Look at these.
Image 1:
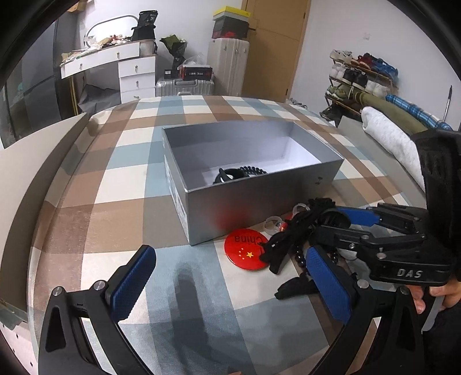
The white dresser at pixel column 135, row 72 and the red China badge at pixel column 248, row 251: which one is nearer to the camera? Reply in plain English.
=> Between the white dresser at pixel column 135, row 72 and the red China badge at pixel column 248, row 251, the one that comes first in depth is the red China badge.
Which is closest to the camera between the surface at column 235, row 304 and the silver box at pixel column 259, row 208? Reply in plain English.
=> Comparing how far the surface at column 235, row 304 and the silver box at pixel column 259, row 208 are from the camera, the nearer is the surface at column 235, row 304.
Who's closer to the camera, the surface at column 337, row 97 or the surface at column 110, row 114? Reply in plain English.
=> Weighing the surface at column 337, row 97 against the surface at column 110, row 114 for camera distance, the nearer is the surface at column 110, row 114.
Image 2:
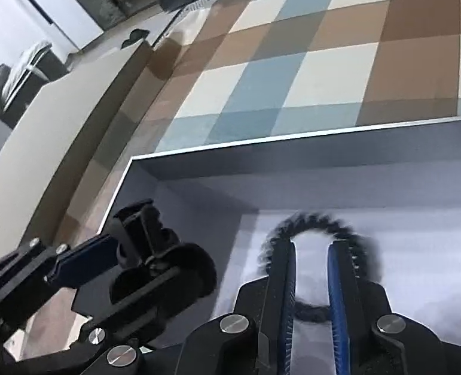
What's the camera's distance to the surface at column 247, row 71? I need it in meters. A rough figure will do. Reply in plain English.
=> The surface at column 247, row 71 is at a depth of 0.33 metres.
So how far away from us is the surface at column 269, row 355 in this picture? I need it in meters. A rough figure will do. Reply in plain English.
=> The surface at column 269, row 355 is at a depth of 0.07 metres.
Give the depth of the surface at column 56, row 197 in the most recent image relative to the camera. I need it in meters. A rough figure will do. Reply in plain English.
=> From the lens, the surface at column 56, row 197 in the most recent image is about 0.35 metres away.
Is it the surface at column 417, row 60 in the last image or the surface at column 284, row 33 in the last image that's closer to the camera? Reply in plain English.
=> Between the surface at column 417, row 60 in the last image and the surface at column 284, row 33 in the last image, the one that comes first in depth is the surface at column 417, row 60 in the last image.
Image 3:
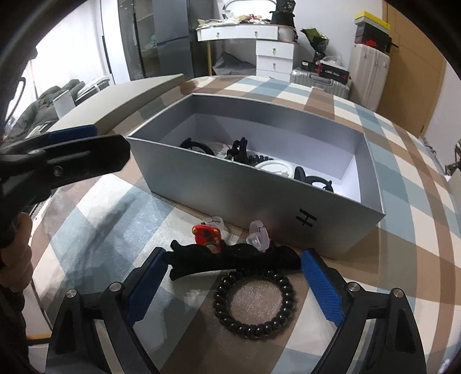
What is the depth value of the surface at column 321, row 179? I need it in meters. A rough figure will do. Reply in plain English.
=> The estimated depth of the surface at column 321, row 179 from the camera is 0.13 metres.
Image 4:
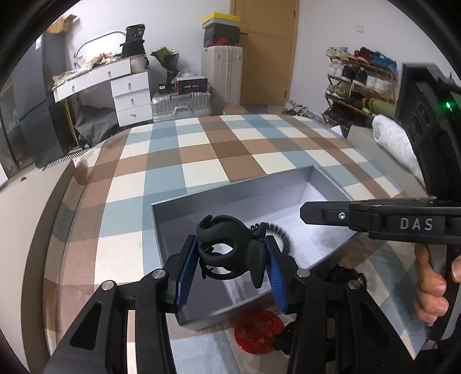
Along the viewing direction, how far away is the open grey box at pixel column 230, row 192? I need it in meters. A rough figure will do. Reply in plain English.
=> The z-distance from the camera to the open grey box at pixel column 230, row 192 is 0.17 metres.
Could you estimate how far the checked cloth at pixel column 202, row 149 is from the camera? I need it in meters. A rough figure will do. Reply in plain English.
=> In this image, the depth of the checked cloth at pixel column 202, row 149 is roughly 0.33 metres.
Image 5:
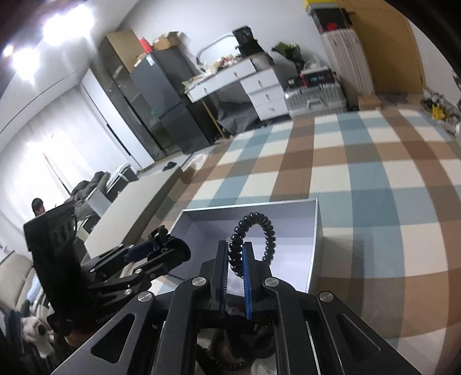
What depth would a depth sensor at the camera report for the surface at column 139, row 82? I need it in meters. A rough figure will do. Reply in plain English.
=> The depth of the surface at column 139, row 82 is 1.58 metres.
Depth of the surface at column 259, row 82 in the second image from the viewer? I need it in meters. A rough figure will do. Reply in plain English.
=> In camera coordinates, the surface at column 259, row 82 in the second image has a depth of 0.31 metres.
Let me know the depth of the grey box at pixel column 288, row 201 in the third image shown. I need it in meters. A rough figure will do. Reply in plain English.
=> The z-distance from the camera to the grey box at pixel column 288, row 201 in the third image shown is 0.10 metres.
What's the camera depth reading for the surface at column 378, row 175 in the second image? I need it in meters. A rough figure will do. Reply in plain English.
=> The range from the camera to the surface at column 378, row 175 in the second image is 0.15 metres.
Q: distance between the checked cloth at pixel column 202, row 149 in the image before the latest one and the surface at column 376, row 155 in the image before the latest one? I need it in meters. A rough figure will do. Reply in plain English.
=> Straight-line distance, the checked cloth at pixel column 202, row 149 in the image before the latest one to the surface at column 376, row 155 in the image before the latest one: 0.46 metres.
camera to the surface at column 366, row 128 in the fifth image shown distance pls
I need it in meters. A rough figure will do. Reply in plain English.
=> The range from the camera to the surface at column 366, row 128 in the fifth image shown is 0.29 metres.
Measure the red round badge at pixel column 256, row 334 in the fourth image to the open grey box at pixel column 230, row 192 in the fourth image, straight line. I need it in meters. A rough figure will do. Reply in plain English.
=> Measured point to point, the red round badge at pixel column 256, row 334 in the fourth image and the open grey box at pixel column 230, row 192 in the fourth image are 0.13 metres apart.
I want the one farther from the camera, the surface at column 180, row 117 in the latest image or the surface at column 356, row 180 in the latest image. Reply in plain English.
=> From the camera's viewpoint, the farther of the surface at column 180, row 117 in the latest image and the surface at column 356, row 180 in the latest image is the surface at column 180, row 117 in the latest image.
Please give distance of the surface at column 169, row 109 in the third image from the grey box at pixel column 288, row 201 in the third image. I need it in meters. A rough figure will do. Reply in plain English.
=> The vector from the surface at column 169, row 109 in the third image to the grey box at pixel column 288, row 201 in the third image has a length of 0.14 metres.
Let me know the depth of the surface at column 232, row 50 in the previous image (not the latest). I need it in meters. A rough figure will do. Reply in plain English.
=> The surface at column 232, row 50 in the previous image (not the latest) has a depth from the camera of 1.14 metres.
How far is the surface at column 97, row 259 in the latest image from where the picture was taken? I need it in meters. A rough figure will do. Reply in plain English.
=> The surface at column 97, row 259 in the latest image sits 0.17 metres from the camera.
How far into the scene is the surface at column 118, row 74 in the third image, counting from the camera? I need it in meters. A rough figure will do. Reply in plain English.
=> The estimated depth of the surface at column 118, row 74 in the third image from the camera is 1.86 metres.
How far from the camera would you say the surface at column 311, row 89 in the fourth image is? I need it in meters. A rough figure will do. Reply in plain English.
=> Along the camera's viewing axis, the surface at column 311, row 89 in the fourth image is 1.68 metres out.
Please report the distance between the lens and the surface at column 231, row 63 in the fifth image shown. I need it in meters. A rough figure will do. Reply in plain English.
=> The distance between the lens and the surface at column 231, row 63 in the fifth image shown is 1.30 metres.
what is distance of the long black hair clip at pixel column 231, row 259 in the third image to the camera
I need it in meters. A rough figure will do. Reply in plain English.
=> The scene depth at the long black hair clip at pixel column 231, row 259 in the third image is 0.11 metres.
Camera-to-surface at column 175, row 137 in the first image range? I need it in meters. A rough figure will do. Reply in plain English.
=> The camera is separated from the surface at column 175, row 137 in the first image by 0.18 metres.
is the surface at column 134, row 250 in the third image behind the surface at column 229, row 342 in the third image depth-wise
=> Yes
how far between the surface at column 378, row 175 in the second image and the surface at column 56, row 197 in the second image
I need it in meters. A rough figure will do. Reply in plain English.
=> The distance of the surface at column 378, row 175 in the second image from the surface at column 56, row 197 in the second image is about 0.32 metres.
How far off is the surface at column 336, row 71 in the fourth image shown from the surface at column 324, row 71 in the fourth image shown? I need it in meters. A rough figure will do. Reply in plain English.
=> The vector from the surface at column 324, row 71 in the fourth image shown to the surface at column 336, row 71 in the fourth image shown has a length of 0.50 metres.
